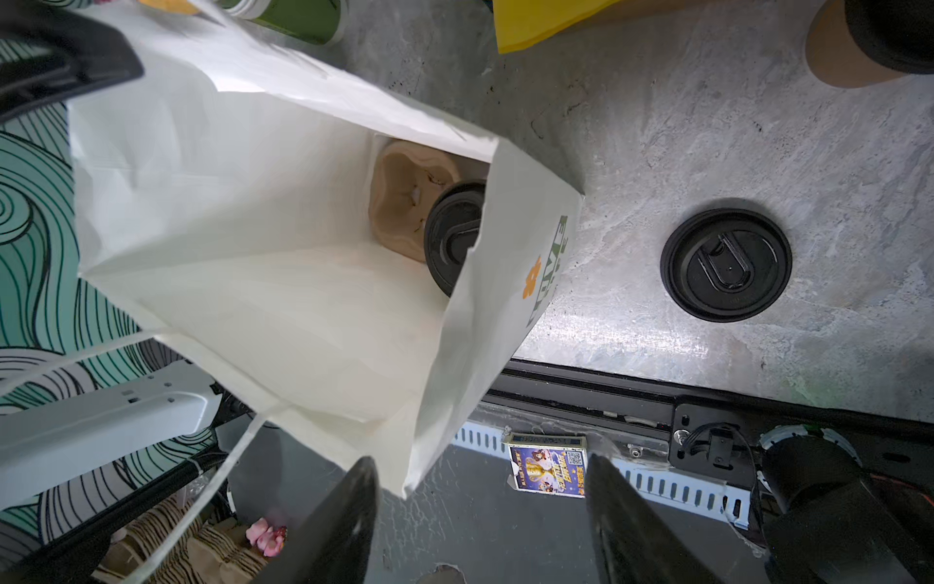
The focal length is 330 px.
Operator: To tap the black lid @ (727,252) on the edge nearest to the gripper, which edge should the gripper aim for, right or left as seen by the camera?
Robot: left
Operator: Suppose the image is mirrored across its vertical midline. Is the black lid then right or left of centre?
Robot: left
